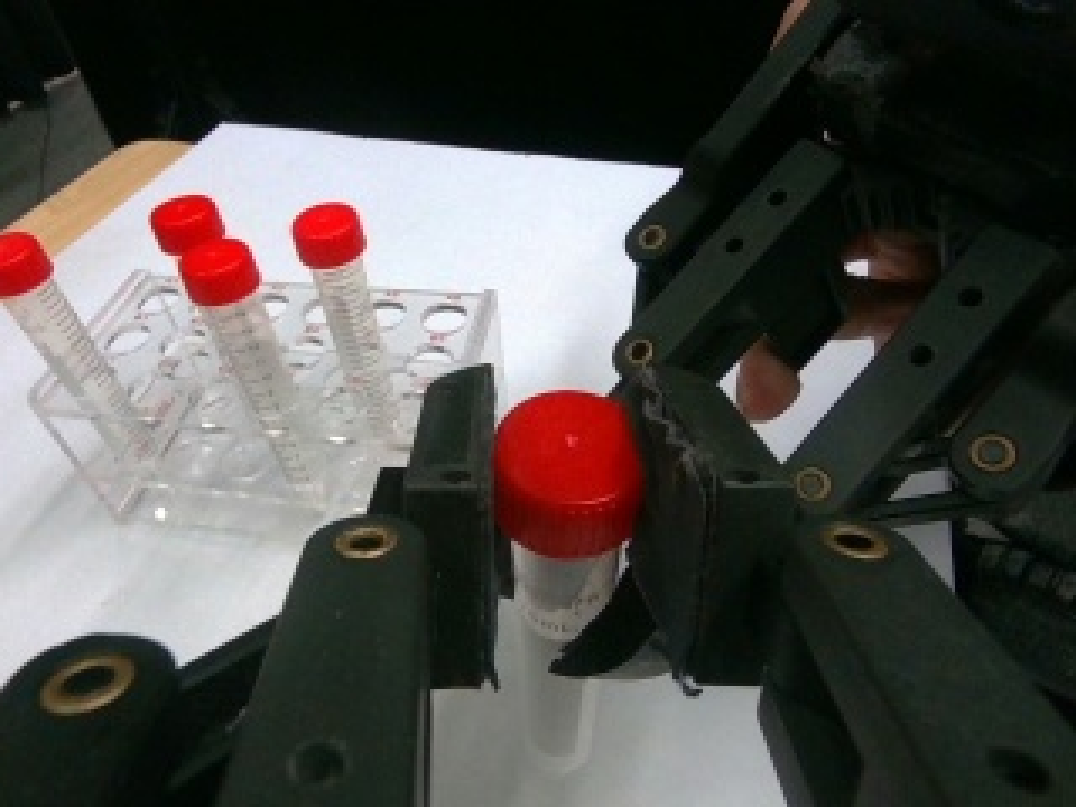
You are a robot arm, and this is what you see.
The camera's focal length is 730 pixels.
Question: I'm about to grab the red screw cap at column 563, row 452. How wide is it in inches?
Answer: 0.7 in

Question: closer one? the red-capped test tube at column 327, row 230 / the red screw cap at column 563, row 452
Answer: The red screw cap

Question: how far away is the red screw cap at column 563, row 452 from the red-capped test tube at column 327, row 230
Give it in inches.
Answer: 6.1 in

